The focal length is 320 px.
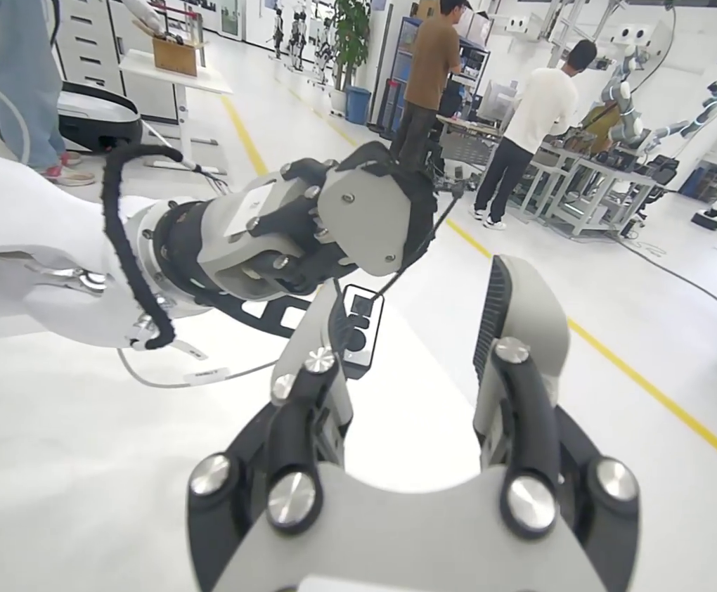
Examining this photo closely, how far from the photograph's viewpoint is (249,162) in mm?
2892

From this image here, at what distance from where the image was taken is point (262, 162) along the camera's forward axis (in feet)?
9.701

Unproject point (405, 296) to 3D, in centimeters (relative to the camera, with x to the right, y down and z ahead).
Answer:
(29.4, -0.3, 182.1)

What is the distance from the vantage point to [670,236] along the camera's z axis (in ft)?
11.973

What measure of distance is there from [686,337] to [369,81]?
5.032m

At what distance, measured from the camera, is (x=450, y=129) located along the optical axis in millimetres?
3617

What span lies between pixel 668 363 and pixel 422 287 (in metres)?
1.686

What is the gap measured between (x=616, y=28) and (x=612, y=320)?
375.2cm

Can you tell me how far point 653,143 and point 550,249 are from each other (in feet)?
5.800

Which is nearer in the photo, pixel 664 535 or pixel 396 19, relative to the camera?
pixel 664 535

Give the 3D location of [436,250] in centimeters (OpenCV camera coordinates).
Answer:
(62.2, -35.5, 234.6)

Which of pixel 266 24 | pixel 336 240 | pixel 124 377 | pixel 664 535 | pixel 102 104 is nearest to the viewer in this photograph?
pixel 336 240

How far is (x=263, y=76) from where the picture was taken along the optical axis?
555.1cm

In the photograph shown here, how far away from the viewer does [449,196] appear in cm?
342.4

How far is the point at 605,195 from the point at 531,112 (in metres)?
1.502

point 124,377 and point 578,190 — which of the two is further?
point 578,190

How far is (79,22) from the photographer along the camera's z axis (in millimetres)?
2487

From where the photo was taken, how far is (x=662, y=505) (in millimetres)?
1067

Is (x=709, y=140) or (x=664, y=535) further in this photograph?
(x=709, y=140)

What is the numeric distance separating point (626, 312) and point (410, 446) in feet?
8.698

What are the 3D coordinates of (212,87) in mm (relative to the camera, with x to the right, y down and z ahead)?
(-948, -1411, 2247)

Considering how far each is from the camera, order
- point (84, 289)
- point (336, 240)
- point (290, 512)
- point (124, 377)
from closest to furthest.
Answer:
point (290, 512)
point (336, 240)
point (84, 289)
point (124, 377)

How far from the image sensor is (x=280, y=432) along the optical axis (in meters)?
0.073
